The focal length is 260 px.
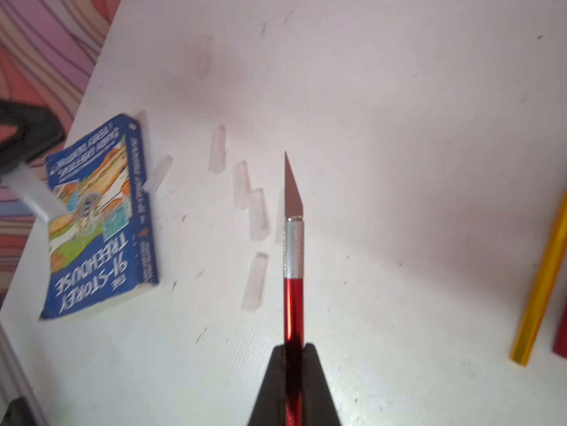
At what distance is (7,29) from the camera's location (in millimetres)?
391

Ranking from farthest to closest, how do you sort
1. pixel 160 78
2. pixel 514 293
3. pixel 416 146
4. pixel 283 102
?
pixel 160 78 → pixel 283 102 → pixel 416 146 → pixel 514 293

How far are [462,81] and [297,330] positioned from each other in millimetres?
191

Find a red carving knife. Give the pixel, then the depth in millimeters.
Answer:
(293,284), 96 millimeters

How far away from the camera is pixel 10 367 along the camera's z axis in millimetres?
392

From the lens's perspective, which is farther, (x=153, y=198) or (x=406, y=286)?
(x=153, y=198)

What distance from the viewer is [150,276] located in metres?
0.275

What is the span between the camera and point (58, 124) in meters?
0.150

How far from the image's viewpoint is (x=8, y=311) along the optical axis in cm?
42.6

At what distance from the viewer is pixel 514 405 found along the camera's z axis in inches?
5.36

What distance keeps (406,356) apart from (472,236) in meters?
0.083

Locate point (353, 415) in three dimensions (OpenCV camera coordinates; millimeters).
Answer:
(48, 128, 174)

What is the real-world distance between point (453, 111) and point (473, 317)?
12.7cm

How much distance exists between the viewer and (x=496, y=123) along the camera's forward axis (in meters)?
0.160

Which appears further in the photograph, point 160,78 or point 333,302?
point 160,78

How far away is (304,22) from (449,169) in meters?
0.187

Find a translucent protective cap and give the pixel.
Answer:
[34, 195]

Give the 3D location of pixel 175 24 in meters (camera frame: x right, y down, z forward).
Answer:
(-0.139, -0.228, 0.343)

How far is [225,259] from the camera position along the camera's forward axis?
24.5 cm
